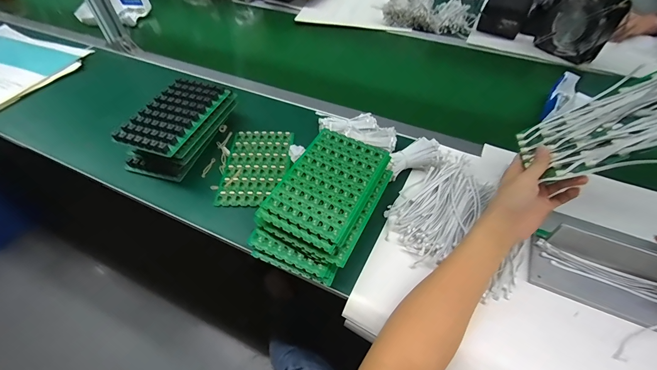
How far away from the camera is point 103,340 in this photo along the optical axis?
1.070 m

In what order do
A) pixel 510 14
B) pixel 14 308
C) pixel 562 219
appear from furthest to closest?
pixel 14 308 → pixel 510 14 → pixel 562 219

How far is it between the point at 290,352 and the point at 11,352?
3.365 ft

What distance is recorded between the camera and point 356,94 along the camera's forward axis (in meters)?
1.233

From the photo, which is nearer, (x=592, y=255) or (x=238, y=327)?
(x=592, y=255)

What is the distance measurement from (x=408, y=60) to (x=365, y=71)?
0.524ft

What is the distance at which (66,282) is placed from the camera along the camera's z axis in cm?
117.0

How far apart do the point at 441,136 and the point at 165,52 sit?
0.979 meters

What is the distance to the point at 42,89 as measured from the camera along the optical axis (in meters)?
0.746

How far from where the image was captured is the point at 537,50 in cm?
91.3

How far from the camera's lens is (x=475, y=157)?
600 mm

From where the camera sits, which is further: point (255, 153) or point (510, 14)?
point (510, 14)

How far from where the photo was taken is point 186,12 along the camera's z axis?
49.00 inches

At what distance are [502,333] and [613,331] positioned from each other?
0.142 metres

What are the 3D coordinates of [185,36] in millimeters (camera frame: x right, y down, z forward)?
(-633, -657, 1362)

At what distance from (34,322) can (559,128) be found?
163.2cm

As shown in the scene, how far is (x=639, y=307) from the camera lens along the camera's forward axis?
0.414 m

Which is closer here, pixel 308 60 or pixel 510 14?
pixel 510 14

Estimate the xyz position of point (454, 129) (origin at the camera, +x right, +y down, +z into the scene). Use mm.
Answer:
(442, -194, 1078)

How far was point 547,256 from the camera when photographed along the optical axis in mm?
455

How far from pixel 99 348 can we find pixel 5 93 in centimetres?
84.9

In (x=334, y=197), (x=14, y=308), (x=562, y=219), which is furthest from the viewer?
(x=14, y=308)

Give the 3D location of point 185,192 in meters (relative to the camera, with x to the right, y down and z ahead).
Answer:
(-0.255, 0.013, 0.548)
